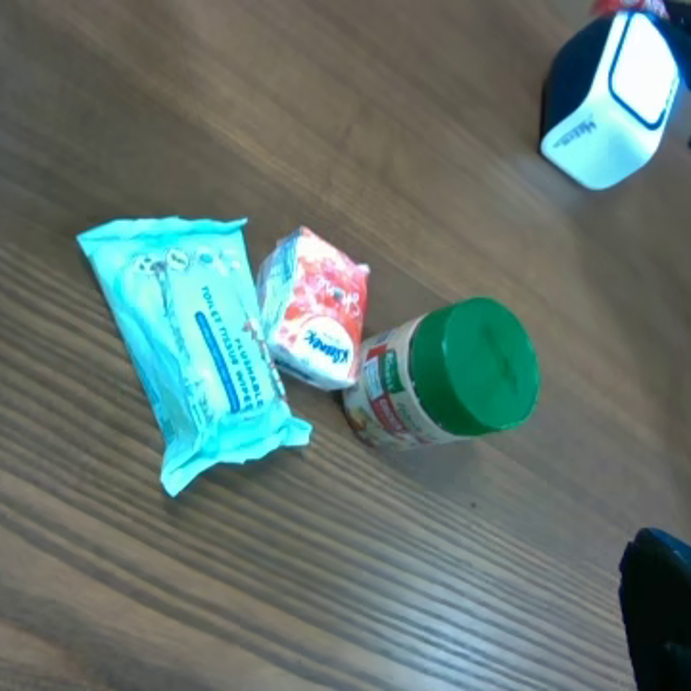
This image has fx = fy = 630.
### Not the length, the width: how wide is the green-lidded jar at (448, 382) in millimeters? Roughly is fine.
61 mm

### I'm curious how long the green-lidded jar at (448, 382) is. Use millimeters. Roughly is fine.
100 mm

